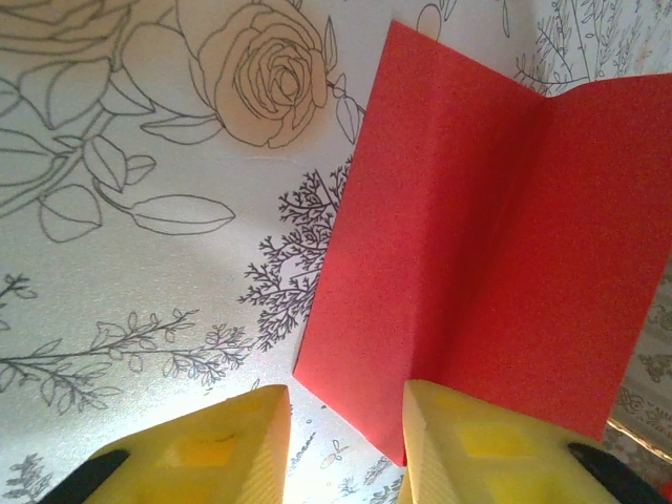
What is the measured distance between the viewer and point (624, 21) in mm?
173

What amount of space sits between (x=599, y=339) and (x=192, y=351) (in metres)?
0.099

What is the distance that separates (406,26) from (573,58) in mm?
102

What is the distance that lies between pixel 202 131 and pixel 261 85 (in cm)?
1.4

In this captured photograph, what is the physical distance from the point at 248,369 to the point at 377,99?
0.077 m

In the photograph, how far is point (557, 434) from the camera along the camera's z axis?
0.216 ft

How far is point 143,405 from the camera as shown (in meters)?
0.092

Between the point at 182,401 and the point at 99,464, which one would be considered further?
the point at 182,401

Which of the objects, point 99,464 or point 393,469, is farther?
point 393,469

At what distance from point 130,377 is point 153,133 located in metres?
0.052

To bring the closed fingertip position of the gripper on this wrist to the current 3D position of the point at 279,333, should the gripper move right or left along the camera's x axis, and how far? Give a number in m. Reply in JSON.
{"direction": "left", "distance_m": 0.018}

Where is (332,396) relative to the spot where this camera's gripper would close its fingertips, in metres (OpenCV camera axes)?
(-0.004, 0.012, 0.039)

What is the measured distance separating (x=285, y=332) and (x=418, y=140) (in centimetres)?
6.4

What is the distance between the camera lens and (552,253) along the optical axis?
0.116 meters

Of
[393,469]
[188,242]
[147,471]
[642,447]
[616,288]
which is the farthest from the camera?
[642,447]

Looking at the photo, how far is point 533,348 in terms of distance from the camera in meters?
0.114

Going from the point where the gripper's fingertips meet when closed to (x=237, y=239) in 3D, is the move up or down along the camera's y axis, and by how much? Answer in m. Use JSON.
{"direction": "up", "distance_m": 0.037}

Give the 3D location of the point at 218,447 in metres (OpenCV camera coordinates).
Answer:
(-0.022, 0.035, 0.073)

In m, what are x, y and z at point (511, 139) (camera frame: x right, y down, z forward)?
(0.055, -0.036, 0.129)

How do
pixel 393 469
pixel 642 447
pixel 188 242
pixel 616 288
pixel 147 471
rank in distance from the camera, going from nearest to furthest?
1. pixel 147 471
2. pixel 188 242
3. pixel 616 288
4. pixel 393 469
5. pixel 642 447

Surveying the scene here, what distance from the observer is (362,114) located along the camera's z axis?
0.316 feet

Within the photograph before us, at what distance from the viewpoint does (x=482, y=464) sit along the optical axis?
2.31 inches

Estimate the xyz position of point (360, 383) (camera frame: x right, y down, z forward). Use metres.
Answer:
(0.007, 0.042, 0.131)

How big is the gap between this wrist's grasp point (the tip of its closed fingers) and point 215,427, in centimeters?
3.3

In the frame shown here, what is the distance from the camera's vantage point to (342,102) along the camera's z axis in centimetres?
9.1

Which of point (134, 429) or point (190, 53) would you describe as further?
point (134, 429)

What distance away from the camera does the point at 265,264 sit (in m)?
0.097
